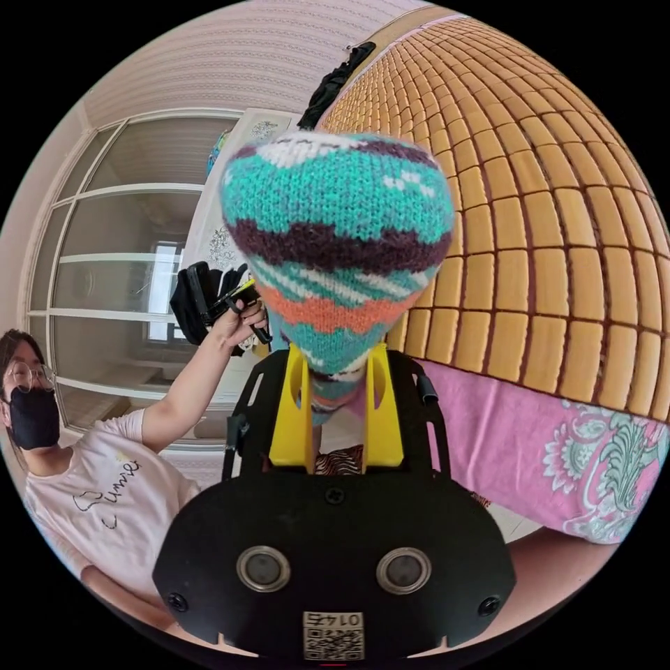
Question: The spot at pixel (262,405) is less than 4 cm from camera, true? Write 1 for yes and 0 for no.
Answer: 0

Question: What depth would a depth sensor at the camera report for the spot at pixel (284,449)? No need to be exact.
Answer: Approx. 6 cm

Question: How far apart, point to point, are the spot at pixel (262,405) and the spot at pixel (402,399)? No need to be exact.
Answer: Approx. 6 cm

Question: Can you tell how far the spot at pixel (262,442) is from the camera? No need to be exact.
Answer: Approx. 6 cm

